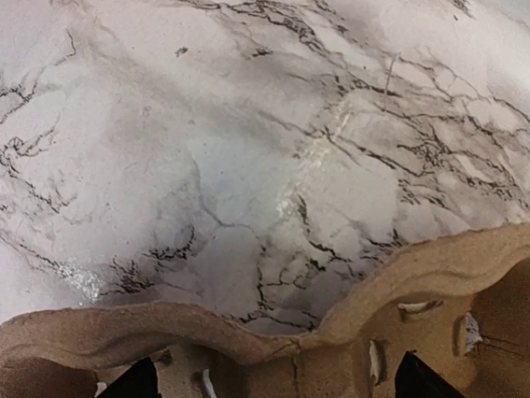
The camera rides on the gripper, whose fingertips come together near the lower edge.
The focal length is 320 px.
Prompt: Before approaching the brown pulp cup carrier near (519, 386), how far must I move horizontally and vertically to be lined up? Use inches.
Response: 4.0 in right and 0.7 in down.

